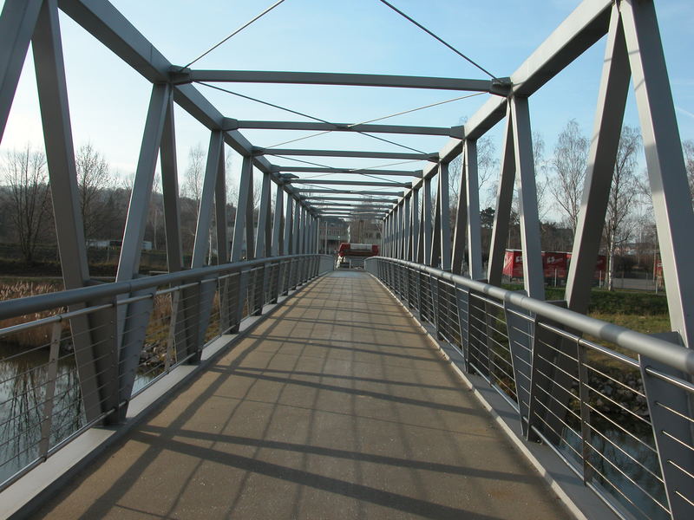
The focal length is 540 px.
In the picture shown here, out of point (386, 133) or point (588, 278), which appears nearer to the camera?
point (588, 278)

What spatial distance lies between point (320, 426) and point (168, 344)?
4.91 feet

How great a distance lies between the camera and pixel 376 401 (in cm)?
390

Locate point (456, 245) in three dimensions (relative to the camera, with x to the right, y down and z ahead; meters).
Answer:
(1.55, -0.20, 7.59)

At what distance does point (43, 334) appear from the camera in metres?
9.80

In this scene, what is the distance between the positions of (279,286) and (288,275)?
194 cm

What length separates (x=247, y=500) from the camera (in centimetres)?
236

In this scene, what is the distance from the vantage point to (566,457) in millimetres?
2732

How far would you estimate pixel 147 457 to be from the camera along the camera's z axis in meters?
2.80

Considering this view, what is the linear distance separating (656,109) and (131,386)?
331 cm

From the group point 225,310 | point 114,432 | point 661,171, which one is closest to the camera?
point 661,171

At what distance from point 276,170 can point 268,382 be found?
8.72 m

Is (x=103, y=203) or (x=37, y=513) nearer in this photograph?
(x=37, y=513)

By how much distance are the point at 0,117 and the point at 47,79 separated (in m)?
0.57

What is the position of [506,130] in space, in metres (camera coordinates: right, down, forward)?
(1.49, -1.22, 5.03)

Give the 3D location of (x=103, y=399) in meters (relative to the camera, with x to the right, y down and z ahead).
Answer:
(-1.37, 0.79, 3.03)

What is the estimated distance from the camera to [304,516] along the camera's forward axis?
2238 millimetres

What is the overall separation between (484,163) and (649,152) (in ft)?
90.6

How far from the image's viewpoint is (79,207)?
3.28 meters

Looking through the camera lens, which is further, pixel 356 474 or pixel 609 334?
pixel 356 474

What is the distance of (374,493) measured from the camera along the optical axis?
2465 mm

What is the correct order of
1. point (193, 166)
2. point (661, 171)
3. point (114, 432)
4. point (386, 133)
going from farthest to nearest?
point (193, 166), point (386, 133), point (114, 432), point (661, 171)

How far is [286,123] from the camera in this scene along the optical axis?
8.02m
